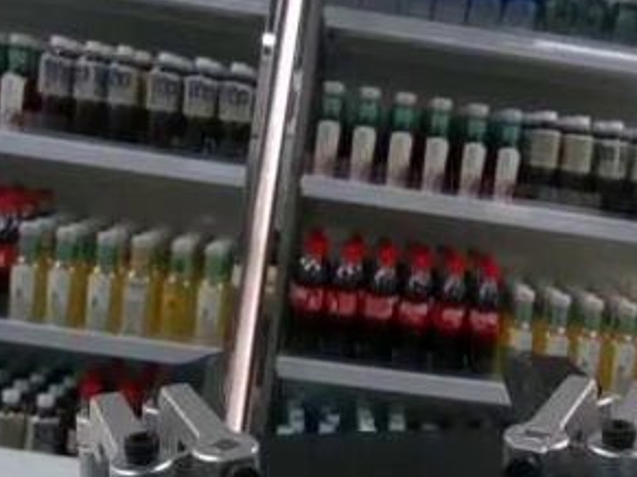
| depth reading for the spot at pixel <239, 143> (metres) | 1.50 |
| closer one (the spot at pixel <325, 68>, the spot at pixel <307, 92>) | spot at pixel <307, 92> |
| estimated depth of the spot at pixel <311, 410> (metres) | 1.59 |
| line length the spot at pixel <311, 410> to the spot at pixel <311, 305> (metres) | 0.29 |
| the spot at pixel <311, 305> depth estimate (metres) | 1.44 |
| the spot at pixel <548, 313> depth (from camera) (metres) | 1.42 |
